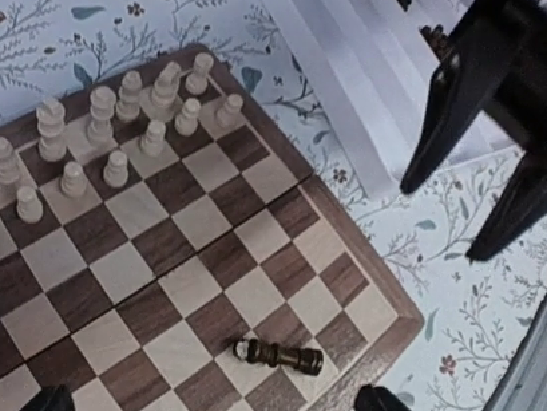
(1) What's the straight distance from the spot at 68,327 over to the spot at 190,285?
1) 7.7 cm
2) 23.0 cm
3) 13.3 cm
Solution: 1
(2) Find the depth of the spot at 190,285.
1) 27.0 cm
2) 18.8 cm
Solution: 1
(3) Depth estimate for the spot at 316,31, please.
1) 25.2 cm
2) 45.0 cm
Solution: 2
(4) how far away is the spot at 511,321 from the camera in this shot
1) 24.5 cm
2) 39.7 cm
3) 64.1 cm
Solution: 2
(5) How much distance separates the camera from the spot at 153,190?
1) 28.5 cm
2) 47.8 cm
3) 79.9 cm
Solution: 1
